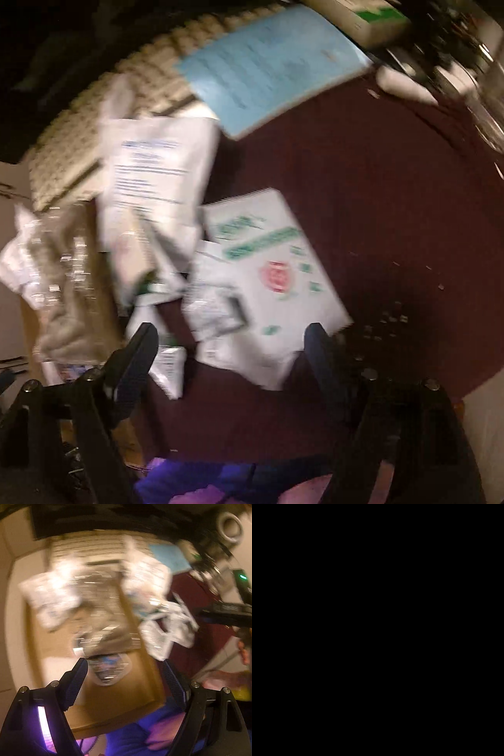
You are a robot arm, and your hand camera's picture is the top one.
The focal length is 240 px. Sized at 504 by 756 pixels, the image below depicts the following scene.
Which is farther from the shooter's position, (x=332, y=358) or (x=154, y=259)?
(x=154, y=259)

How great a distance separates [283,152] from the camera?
0.186 meters

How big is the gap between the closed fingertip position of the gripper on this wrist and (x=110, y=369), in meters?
0.072

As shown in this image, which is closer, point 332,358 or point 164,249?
point 332,358

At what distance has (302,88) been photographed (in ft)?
0.577

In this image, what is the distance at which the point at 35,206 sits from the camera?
0.746 feet

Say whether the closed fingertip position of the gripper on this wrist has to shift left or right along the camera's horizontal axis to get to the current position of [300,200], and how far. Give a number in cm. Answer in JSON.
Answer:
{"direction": "right", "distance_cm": 4.9}

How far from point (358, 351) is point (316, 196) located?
0.428 feet

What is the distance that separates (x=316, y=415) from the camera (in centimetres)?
17.1

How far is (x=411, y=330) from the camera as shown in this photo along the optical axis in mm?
165

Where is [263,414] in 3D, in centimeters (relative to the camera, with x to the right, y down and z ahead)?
(1.3, 14.5, 17.8)

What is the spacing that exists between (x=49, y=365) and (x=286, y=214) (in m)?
0.367

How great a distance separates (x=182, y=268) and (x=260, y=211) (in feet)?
0.259

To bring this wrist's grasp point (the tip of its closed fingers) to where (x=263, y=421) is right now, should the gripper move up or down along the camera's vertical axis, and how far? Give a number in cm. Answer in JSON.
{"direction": "down", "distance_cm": 11.2}

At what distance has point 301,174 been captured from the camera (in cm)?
18.4

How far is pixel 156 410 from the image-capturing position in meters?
0.192

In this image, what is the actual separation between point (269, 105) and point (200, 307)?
7.26 inches

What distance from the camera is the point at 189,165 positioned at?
180 mm

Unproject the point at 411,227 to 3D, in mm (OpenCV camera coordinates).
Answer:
(133, -21, 168)

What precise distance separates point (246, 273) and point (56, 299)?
0.674ft

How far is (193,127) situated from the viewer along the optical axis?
6.92 inches

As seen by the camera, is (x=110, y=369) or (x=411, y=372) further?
(x=411, y=372)

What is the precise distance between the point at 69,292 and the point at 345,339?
0.869 feet

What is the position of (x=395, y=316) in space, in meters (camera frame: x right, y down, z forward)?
(0.121, 0.052, 0.168)

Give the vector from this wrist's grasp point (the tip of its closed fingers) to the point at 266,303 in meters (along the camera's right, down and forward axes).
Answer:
(0.022, -0.001, 0.057)
